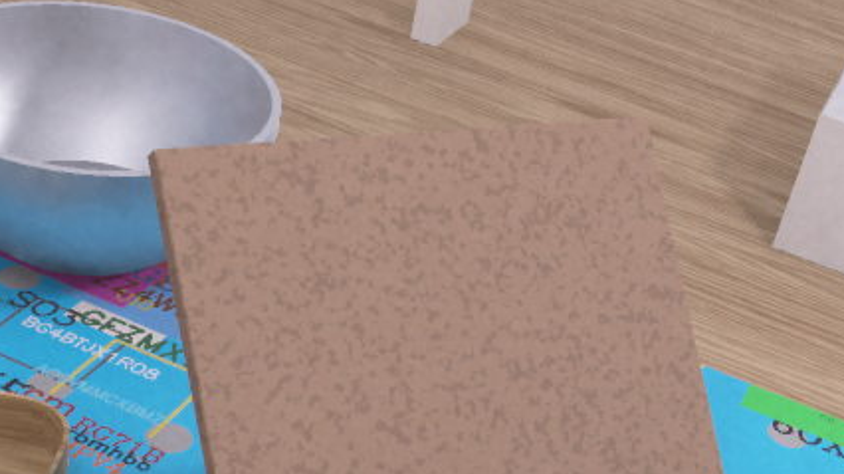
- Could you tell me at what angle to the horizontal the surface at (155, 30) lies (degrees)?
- around 86°
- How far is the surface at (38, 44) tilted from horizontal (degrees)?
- around 79°
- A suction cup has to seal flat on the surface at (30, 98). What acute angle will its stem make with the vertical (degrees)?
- around 59°
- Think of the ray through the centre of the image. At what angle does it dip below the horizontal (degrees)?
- around 30°
